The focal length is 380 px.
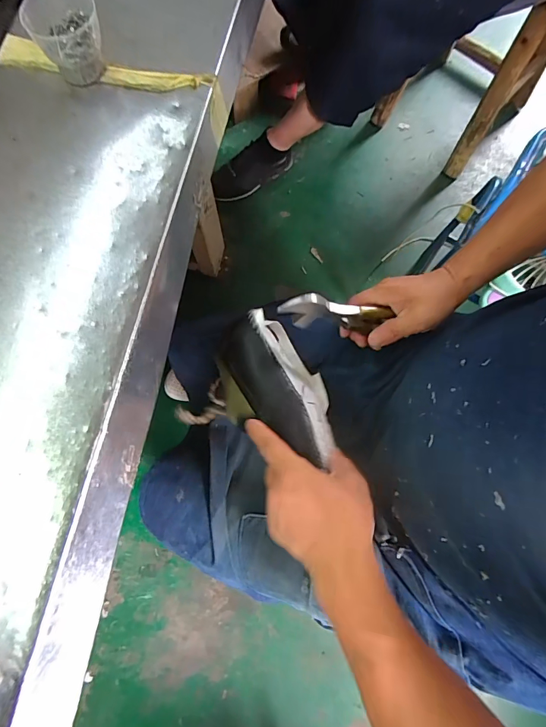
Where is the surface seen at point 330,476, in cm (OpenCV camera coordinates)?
(4.9, 9.7, 32.6)

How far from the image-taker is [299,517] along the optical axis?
0.30 m

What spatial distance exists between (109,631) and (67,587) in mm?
800

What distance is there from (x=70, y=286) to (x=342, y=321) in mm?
279

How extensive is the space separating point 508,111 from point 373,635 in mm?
1465

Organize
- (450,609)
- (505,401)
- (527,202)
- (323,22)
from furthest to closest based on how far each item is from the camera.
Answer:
(323,22) > (527,202) > (450,609) > (505,401)

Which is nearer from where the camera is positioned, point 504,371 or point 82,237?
point 504,371

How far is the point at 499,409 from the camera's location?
278 mm

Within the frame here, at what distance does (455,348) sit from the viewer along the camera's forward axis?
14.06 inches

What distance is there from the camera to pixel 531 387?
0.27m

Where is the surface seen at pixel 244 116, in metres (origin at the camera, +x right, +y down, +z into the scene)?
(-0.086, -0.732, 1.160)

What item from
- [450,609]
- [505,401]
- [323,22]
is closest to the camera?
[505,401]

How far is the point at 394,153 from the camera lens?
118.5cm

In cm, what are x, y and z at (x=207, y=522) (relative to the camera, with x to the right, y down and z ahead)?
(-7.9, 19.1, 44.7)

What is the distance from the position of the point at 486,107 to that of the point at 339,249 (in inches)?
18.72

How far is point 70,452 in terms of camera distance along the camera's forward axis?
305 mm

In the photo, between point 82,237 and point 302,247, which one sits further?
point 302,247

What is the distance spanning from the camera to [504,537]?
0.861ft

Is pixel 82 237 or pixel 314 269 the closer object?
pixel 82 237

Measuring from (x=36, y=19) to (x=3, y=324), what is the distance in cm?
28.6

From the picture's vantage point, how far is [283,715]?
33.09 inches

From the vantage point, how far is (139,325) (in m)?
0.33

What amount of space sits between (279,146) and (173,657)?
4.280ft
